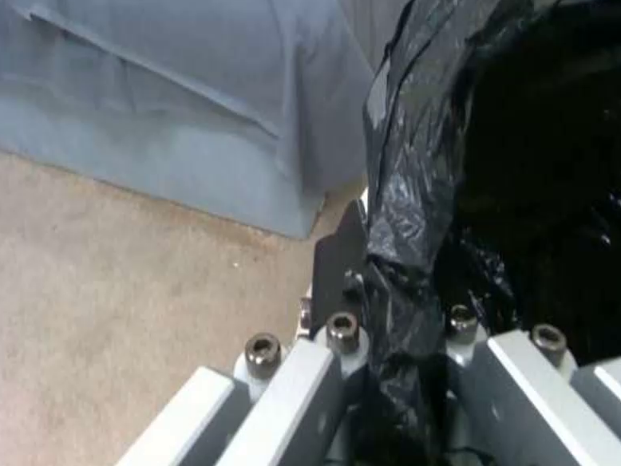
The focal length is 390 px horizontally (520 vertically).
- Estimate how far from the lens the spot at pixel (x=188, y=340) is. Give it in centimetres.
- 54.0cm.
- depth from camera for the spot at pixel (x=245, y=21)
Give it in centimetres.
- 38.9cm.
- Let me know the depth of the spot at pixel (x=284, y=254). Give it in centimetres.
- 58.8cm.
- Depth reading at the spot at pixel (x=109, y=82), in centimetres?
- 48.6cm.
